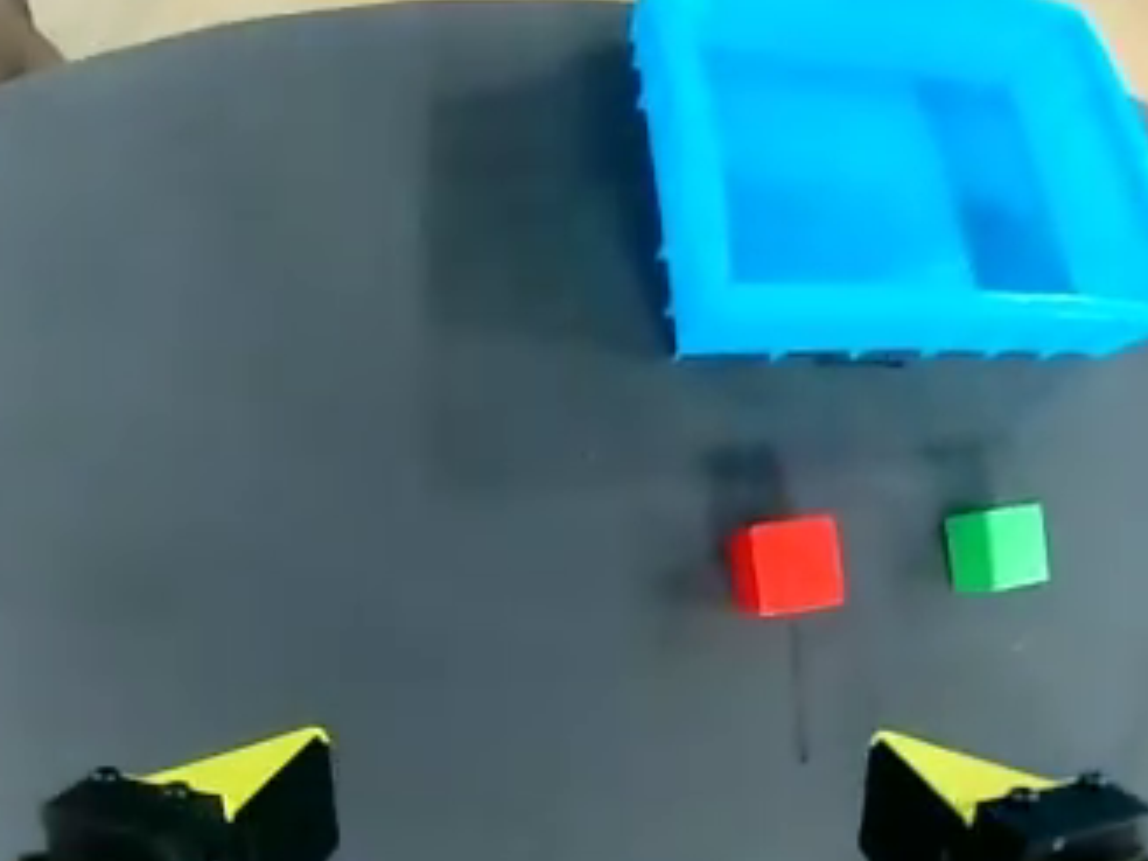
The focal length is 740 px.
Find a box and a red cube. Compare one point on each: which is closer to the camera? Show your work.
Box: at (901, 145), depth ≈ 29.1 cm
Red cube: at (785, 568), depth ≈ 23.1 cm
Compare the depths: 23.1 < 29.1
Closer to the camera: red cube
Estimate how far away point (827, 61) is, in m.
0.29
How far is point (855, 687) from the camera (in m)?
0.26
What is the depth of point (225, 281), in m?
0.25
